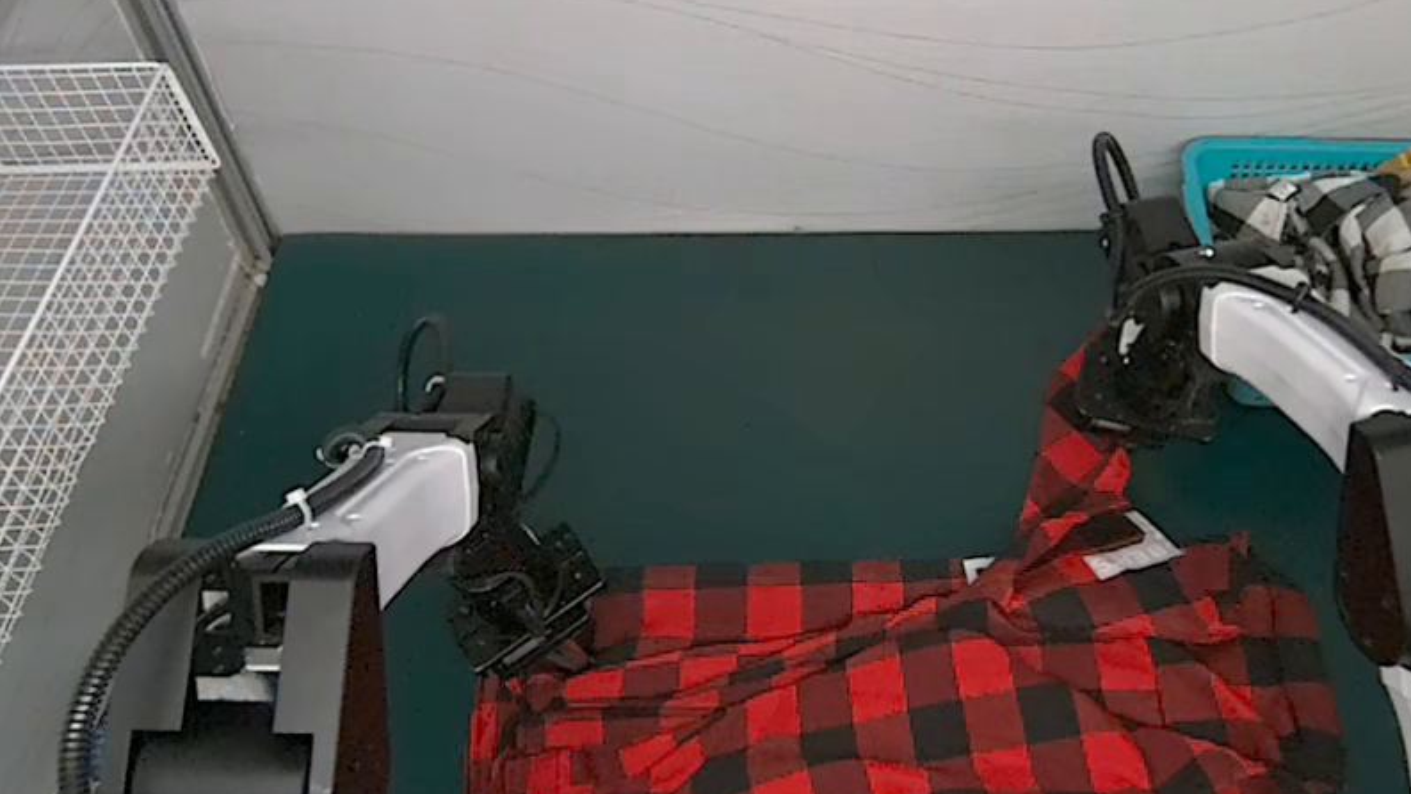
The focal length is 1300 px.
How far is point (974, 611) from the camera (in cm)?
94.4
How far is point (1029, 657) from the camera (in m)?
0.952
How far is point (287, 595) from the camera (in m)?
0.542
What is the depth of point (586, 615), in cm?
86.7
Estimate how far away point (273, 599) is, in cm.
54.2
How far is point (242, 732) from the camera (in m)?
0.506
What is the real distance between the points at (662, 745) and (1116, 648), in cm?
33.5
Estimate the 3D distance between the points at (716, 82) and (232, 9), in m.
0.403
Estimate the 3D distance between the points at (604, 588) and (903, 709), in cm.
22.8
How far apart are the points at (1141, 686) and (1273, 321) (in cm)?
31.8
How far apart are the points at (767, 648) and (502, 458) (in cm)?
27.9
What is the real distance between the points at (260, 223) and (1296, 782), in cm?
102.3
